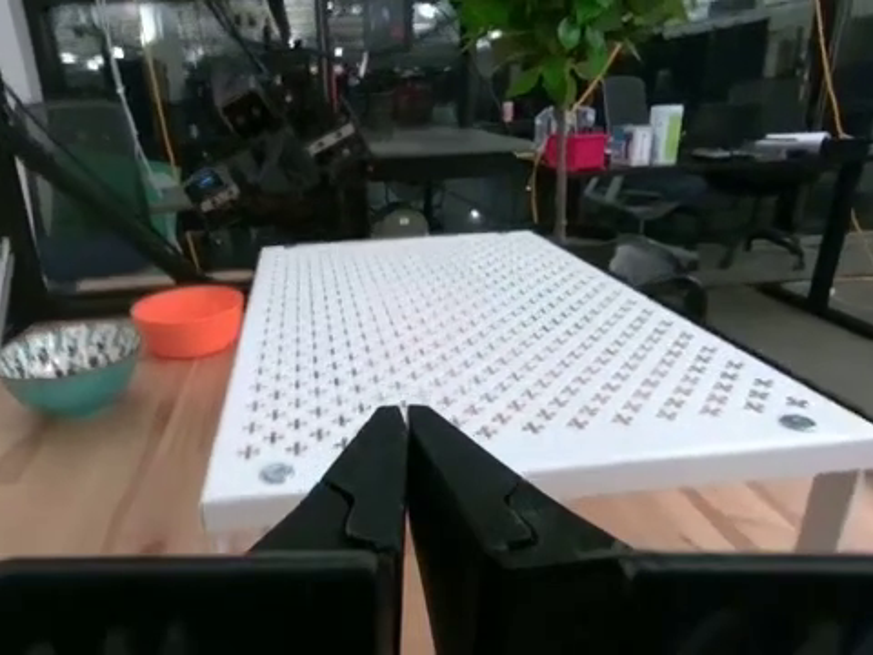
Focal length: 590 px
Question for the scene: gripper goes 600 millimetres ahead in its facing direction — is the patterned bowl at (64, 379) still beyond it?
No.
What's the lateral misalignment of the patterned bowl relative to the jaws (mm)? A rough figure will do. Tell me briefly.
Roughly 241 millimetres left for the patterned bowl.
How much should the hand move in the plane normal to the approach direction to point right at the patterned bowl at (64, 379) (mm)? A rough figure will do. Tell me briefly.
Move the gripper 241 millimetres left and 143 millimetres down.
